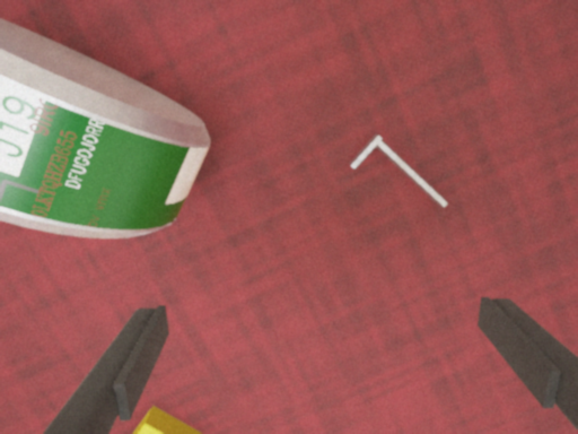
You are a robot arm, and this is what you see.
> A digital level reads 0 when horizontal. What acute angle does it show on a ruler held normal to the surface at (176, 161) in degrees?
23
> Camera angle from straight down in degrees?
14
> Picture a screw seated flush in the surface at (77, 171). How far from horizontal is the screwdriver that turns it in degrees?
59
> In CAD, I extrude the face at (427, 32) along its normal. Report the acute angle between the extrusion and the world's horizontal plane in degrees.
90
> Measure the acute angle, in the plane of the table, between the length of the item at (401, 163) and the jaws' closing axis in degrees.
43
